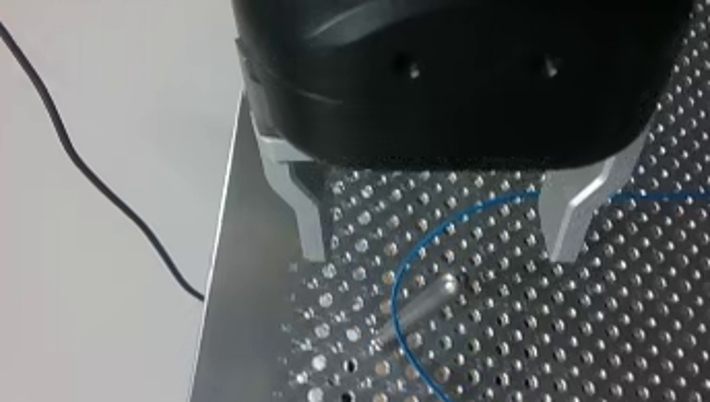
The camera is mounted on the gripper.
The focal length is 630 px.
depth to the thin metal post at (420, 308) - 30 cm
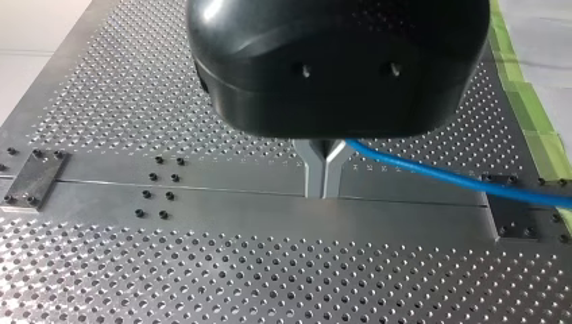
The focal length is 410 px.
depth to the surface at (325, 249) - 49 cm
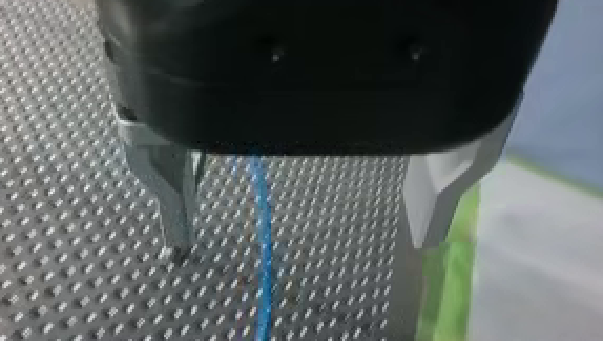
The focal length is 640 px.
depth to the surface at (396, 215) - 62 cm
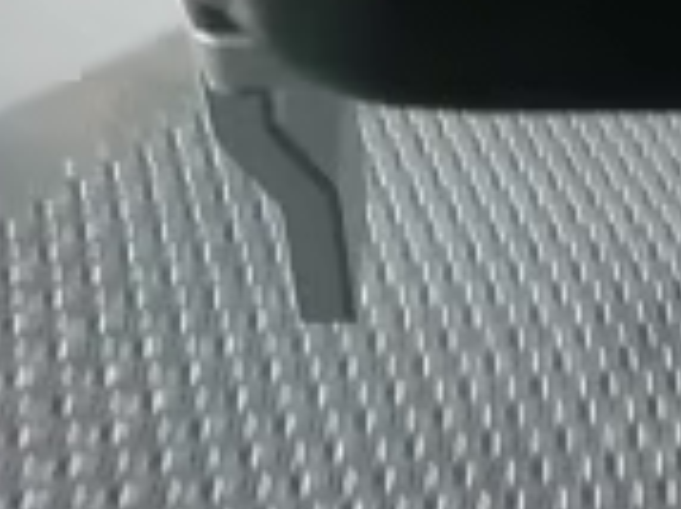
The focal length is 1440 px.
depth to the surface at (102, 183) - 60 cm
